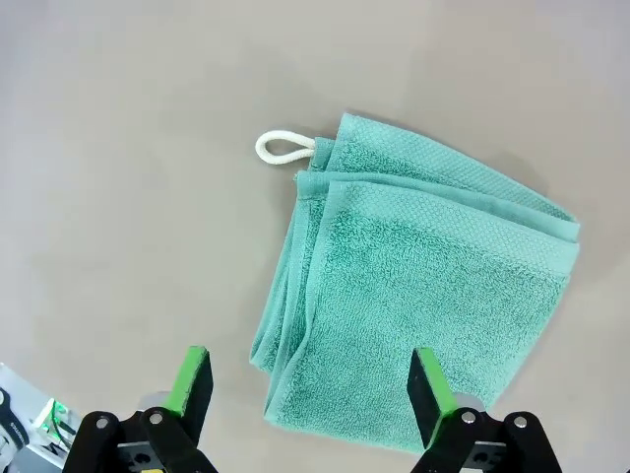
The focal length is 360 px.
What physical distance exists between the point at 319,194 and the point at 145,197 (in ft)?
0.364

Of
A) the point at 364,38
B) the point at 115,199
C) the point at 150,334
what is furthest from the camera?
the point at 150,334

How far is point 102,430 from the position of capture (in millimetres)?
76

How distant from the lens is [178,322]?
23.7 cm

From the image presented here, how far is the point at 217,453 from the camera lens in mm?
295

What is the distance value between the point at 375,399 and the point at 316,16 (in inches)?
8.98

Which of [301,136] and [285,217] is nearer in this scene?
[301,136]

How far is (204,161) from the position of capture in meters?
0.193

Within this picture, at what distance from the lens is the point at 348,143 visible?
178mm

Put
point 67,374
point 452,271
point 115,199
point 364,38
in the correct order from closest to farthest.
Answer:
point 364,38 < point 452,271 < point 115,199 < point 67,374

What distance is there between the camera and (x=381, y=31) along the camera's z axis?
160mm

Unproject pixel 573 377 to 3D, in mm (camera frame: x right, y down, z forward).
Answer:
(222, 116, 235)

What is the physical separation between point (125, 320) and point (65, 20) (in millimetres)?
227

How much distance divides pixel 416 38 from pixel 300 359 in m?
0.193

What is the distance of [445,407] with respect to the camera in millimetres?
94

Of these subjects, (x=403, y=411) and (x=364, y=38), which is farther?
(x=403, y=411)

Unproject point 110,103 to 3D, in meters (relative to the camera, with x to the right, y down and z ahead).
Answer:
(-0.127, -0.086, 0.183)

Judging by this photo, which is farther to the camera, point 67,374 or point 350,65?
point 67,374

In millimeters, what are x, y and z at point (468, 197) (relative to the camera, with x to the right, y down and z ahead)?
(79, -24, 174)

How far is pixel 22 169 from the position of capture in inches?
8.00

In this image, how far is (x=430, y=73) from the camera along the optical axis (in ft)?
0.545

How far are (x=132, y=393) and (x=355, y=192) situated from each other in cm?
26.7

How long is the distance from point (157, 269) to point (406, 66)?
0.646 feet
